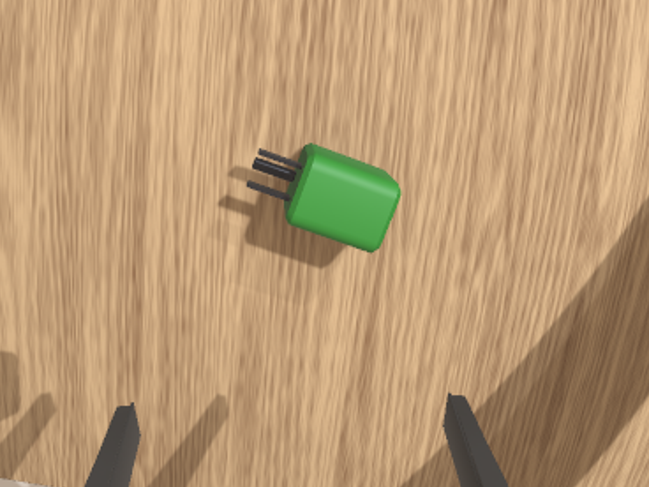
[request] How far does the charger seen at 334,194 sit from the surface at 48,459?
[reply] ~20.0 cm
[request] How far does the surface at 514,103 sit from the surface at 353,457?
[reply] ~18.0 cm
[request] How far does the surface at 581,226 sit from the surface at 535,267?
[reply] ~2.8 cm
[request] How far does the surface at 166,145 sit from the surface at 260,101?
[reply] ~4.2 cm
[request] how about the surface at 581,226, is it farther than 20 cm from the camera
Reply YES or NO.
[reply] YES.
